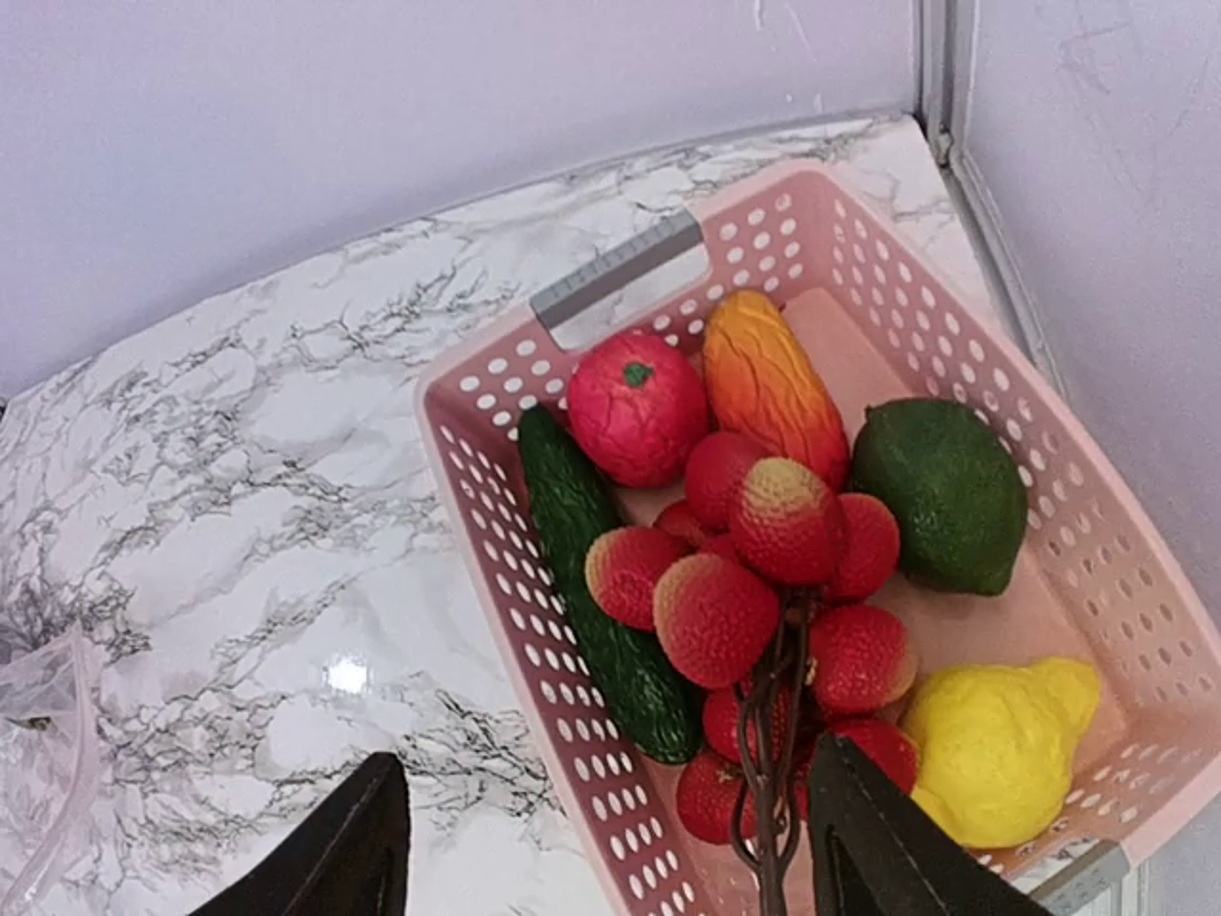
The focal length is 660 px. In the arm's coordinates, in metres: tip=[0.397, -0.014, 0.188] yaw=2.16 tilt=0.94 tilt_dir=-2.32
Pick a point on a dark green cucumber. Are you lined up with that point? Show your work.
Dark green cucumber: at (651, 697)
Going straight down, the gripper lands at: (720, 763)
Error right in the picture ~ -0.025 m
Error up in the picture ~ 0.027 m
Picture right, in the arm's axes = (cos(yaw), sin(yaw)) = (cos(2.16), sin(2.16)) = (-0.556, 0.831)
Picture up, in the arm's axes = (-sin(yaw), cos(yaw)) = (-0.831, -0.556)
Move = error right * picture right + error up * picture up = -0.025 * (-0.556, 0.831) + 0.027 * (-0.831, -0.556) = (-0.009, -0.036) m
New position = tip + move = (0.397, -0.014) + (-0.009, -0.036) = (0.388, -0.050) m
Length of the move = sqrt((-0.009)**2 + (-0.036)**2) = 0.037 m
Lined up (within 0.02 m)? 0.037 >= 0.02, so no
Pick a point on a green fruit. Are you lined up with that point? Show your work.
Green fruit: at (930, 458)
Going straight down, the gripper lands at: (720, 763)
Error right in the picture ~ 0.089 m
Error up in the picture ~ 0.098 m
Picture right, in the arm's axes = (cos(yaw), sin(yaw)) = (cos(2.16), sin(2.16)) = (-0.556, 0.831)
Picture up, in the arm's axes = (-sin(yaw), cos(yaw)) = (-0.831, -0.556)
Move = error right * picture right + error up * picture up = 0.089 * (-0.556, 0.831) + 0.098 * (-0.831, -0.556) = (-0.131, 0.019) m
New position = tip + move = (0.397, -0.014) + (-0.131, 0.019) = (0.266, 0.005) m
Length of the move = sqrt((-0.131)**2 + 0.019**2) = 0.132 m
Lined up (within 0.02 m)? 0.132 >= 0.02, so no
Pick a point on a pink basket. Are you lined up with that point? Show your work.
Pink basket: at (1099, 592)
Going straight down, the gripper lands at: (720, 763)
Error right in the picture ~ 0.154 m
Error up in the picture ~ 0.041 m
Picture right, in the arm's axes = (cos(yaw), sin(yaw)) = (cos(2.16), sin(2.16)) = (-0.556, 0.831)
Picture up, in the arm's axes = (-sin(yaw), cos(yaw)) = (-0.831, -0.556)
Move = error right * picture right + error up * picture up = 0.154 * (-0.556, 0.831) + 0.041 * (-0.831, -0.556) = (-0.120, 0.105) m
New position = tip + move = (0.397, -0.014) + (-0.120, 0.105) = (0.277, 0.091) m
Length of the move = sqrt((-0.120)**2 + 0.105**2) = 0.159 m
Lined up (within 0.02 m)? 0.159 >= 0.02, so no
